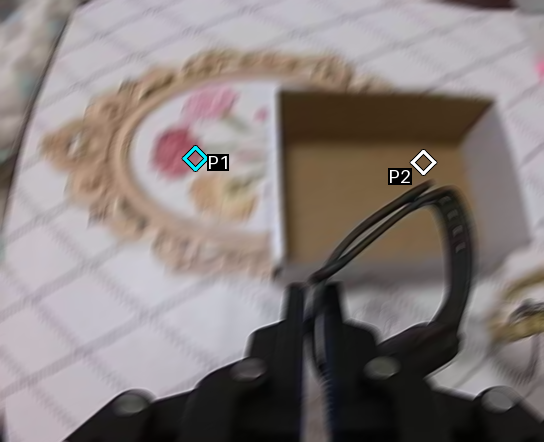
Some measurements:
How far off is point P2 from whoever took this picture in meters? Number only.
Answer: 0.301
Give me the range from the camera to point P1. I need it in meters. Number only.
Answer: 0.300
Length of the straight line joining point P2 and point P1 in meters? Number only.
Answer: 0.190
